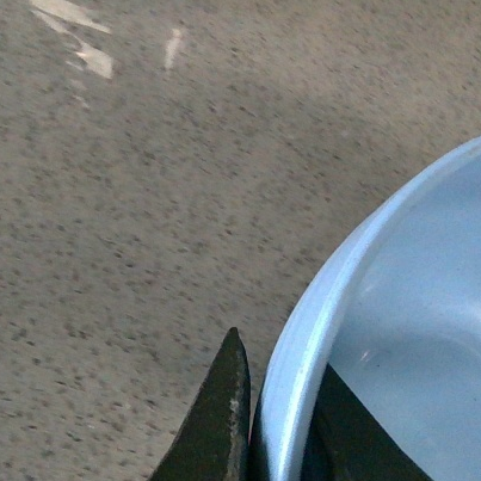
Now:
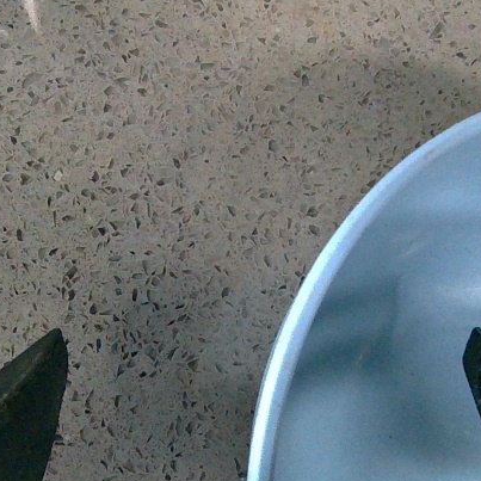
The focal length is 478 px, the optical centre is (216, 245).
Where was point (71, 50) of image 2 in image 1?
[283, 169]
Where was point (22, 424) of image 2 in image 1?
on the gripper
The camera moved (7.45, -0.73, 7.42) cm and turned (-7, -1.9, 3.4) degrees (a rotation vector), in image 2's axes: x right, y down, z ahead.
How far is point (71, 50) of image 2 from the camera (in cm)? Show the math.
In image 1: (283, 169)
Lens distortion: small
Without the rotation = (283, 169) rotated by (7, 1.9, -3.4) degrees = (295, 103)
Disparity in x = 295 - 71 = 224 px
Pixels from centre = 295 - 216 = 79 px
Depth = (focal length × move right - pixels from centre × move ahead) / disparity = (478 × 7.45 - 79 × 7.42) / 224 = (3561.1 - 586.18) / 224 = 2974.92 / 224 = 13.3 cm
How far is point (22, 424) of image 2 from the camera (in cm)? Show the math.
In image 1: it moves with the camera, so can't triangulate
Depth by eye ≈ 8.0 cm
